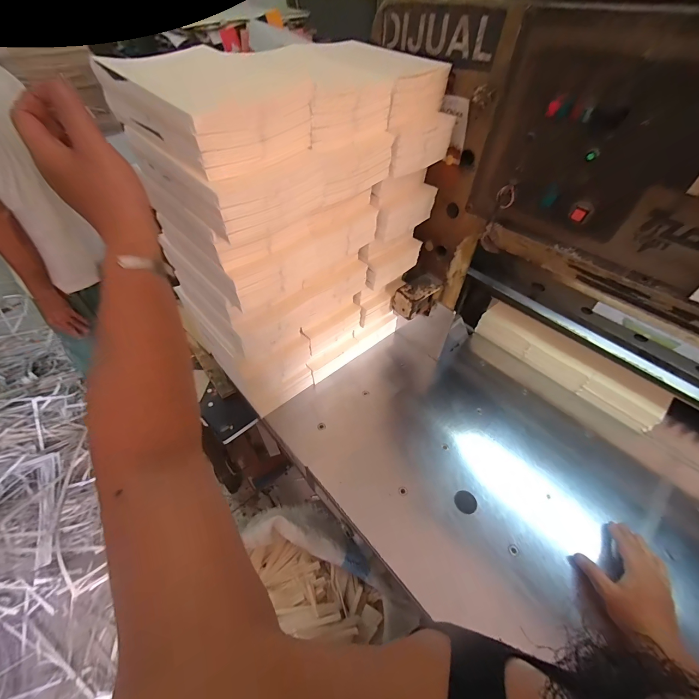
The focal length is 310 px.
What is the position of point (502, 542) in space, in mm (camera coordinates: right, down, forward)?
(265, 335, 545)

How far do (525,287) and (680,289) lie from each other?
0.320 m

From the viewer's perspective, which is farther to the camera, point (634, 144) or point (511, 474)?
point (511, 474)

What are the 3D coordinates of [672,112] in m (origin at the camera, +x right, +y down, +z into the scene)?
(0.347, -0.255, 0.338)

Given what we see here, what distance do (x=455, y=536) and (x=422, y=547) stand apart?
6.3 cm

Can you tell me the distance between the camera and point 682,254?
379mm

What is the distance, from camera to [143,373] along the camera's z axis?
0.283 meters

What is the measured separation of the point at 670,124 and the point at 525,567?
63.6cm

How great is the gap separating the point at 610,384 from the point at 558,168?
50.4 centimetres

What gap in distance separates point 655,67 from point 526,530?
2.145 ft

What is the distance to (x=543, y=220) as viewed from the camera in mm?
474

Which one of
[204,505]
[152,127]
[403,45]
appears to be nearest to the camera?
[204,505]

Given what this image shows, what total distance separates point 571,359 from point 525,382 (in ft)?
0.459

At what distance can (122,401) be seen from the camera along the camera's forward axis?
0.861 ft

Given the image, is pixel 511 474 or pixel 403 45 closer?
pixel 403 45

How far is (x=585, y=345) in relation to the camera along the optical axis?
0.700 m

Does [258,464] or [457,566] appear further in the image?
[258,464]

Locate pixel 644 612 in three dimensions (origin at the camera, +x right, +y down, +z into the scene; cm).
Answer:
(40.7, 36.3, 43.4)

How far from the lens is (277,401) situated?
68.5 centimetres

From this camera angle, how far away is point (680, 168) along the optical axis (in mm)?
354

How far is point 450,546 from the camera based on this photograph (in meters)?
0.549

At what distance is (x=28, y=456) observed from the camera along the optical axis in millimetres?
1182

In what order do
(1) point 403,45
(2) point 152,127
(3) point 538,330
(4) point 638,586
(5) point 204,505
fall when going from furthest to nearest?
(3) point 538,330
(1) point 403,45
(4) point 638,586
(2) point 152,127
(5) point 204,505
